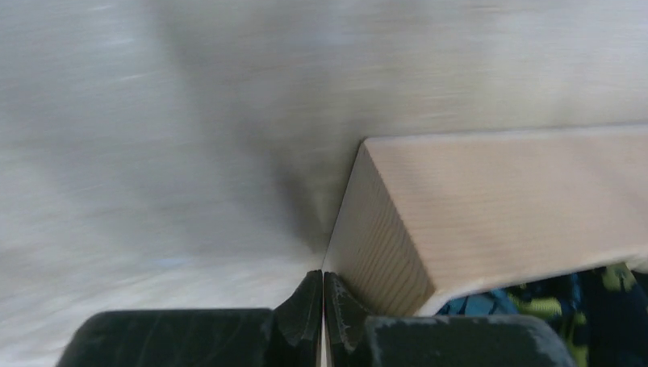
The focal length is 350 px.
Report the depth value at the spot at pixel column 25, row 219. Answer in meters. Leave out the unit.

0.102

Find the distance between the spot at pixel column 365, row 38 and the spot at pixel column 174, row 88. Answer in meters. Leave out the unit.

0.048

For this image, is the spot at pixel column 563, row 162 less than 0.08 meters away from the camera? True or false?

False.

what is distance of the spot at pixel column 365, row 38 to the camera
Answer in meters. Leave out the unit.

0.087

